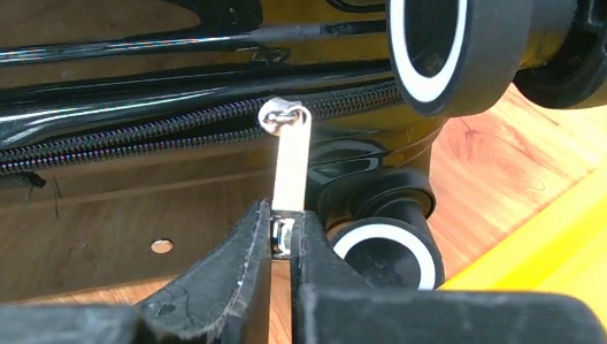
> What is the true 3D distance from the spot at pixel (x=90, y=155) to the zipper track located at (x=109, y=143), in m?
0.010
